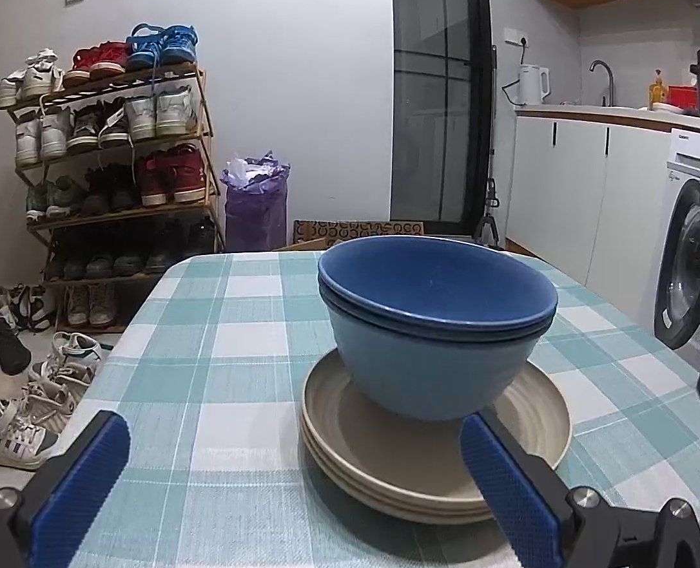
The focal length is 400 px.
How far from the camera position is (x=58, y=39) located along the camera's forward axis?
989 mm

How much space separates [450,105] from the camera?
6.618ft

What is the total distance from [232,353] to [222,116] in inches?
44.89

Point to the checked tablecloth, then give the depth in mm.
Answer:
(234, 450), 255 mm

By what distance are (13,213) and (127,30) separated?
905mm

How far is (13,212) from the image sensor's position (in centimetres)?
120.4

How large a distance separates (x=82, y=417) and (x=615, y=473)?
1.417ft

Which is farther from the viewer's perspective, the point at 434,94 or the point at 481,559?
the point at 434,94

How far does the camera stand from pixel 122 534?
170mm

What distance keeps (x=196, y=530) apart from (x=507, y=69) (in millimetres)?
2460

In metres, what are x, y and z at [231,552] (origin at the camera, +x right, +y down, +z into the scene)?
(-0.061, 0.151, 0.176)

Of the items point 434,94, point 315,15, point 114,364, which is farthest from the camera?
point 434,94

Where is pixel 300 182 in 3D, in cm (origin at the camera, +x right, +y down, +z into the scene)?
(-17.2, -36.7, 139.0)

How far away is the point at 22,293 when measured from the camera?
1.136 meters

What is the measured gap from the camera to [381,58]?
4.160ft

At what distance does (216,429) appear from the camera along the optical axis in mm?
272

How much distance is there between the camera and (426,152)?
2099 mm

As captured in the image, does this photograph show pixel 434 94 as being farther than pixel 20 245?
Yes
